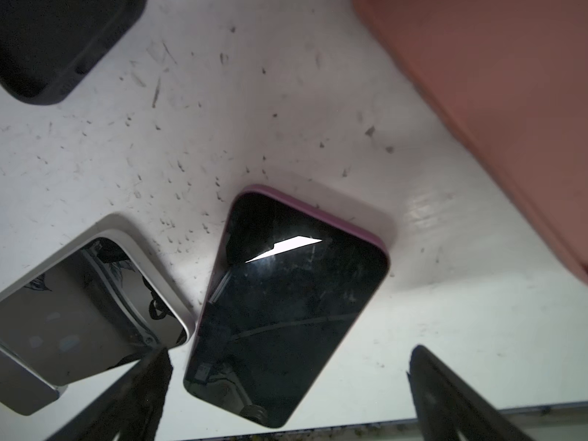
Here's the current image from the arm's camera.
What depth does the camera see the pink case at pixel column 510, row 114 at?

Maybe 86 millimetres.

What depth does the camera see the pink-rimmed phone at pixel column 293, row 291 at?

Maybe 117 millimetres.

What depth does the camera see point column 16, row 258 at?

Maybe 148 millimetres.

